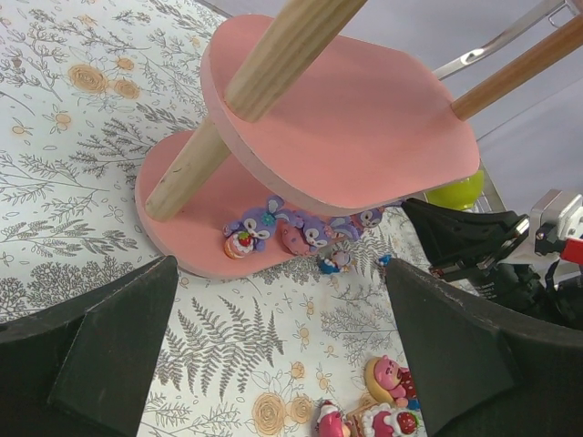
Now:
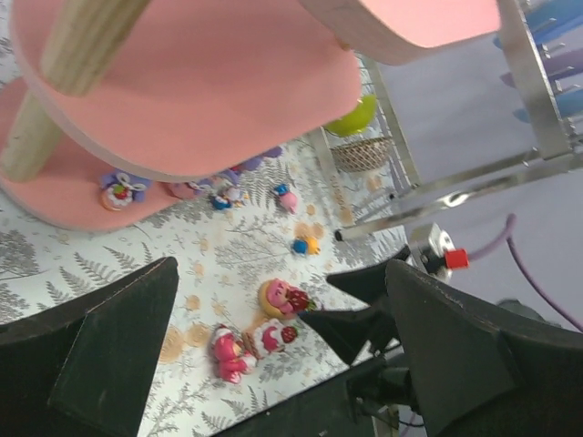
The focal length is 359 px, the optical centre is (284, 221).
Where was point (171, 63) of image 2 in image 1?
[321, 107]
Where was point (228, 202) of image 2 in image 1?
[336, 266]
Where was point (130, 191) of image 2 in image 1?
[253, 239]
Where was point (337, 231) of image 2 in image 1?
hidden
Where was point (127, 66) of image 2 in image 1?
[287, 105]
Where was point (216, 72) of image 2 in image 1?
[356, 120]
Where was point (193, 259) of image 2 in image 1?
[300, 322]
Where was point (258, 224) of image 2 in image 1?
[363, 294]
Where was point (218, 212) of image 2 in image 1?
[324, 276]
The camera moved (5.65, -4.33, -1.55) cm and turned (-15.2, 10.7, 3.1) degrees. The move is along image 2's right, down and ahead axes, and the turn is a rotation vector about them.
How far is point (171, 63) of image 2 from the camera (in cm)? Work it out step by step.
Same point in image 1: (321, 107)
Lens distortion: small
With the camera's turn undone = (321, 107) rotated by (15.2, -10.7, -3.1) degrees = (244, -11)
Parallax in y = -11 − 63 = -74 px
Pixels from centre = -11 − 221 = -232 px
Depth = (focal length × move down − pixels from centre × move ahead) ÷ parallax = (359 × (-4.33) − (-232) × (-1.55)) ÷ (-74) = (-1554.47 − 359.6) ÷ (-74) = -1914.07 ÷ (-74) = 25.9 cm
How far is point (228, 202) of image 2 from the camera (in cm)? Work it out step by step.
Same point in image 1: (336, 266)
Lens distortion: small
With the camera's turn undone = (336, 266) rotated by (15.2, -10.7, -3.1) degrees = (268, 169)
Parallax in x = 268 − 228 = 40 px
Pixels from centre = 268 − 284 = -16 px
Depth = (focal length × move right − pixels from centre × move ahead) ÷ parallax = (359 × 5.65 − (-16) × (-1.55)) ÷ 40 = (2028.35 − 24.8) ÷ 40 = 2003.55 ÷ 40 = 50.1 cm
